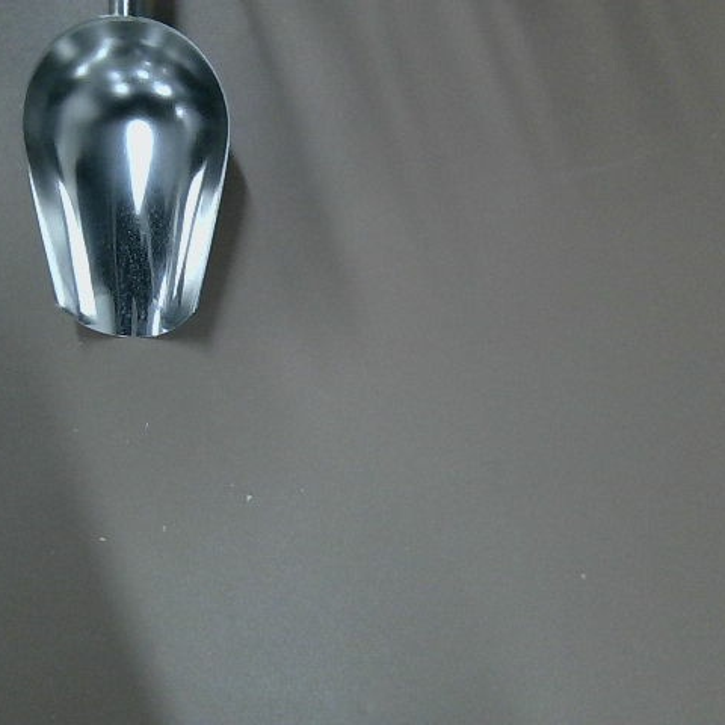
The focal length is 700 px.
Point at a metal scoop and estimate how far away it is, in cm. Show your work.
Position in the image: (130, 183)
Edges: (29, 169), (225, 169)
Span in the image = 225 − 29 = 196 px
Actual span ≈ 9.1 cm
Depth = focal length × actual span ÷ span in the image = 700 × 9.1 ÷ 196 = 32.5 cm
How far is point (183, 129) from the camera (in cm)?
33.1
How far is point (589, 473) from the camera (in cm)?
37.3
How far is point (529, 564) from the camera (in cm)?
36.9
